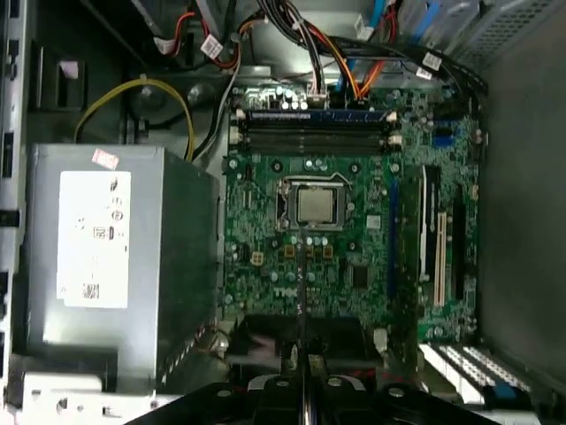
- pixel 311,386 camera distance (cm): 11.2
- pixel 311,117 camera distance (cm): 32.4
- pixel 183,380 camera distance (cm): 22.1
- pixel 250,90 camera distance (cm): 34.8
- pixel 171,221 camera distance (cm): 22.0
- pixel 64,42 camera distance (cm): 24.5
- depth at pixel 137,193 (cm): 20.4
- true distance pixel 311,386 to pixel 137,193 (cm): 14.8
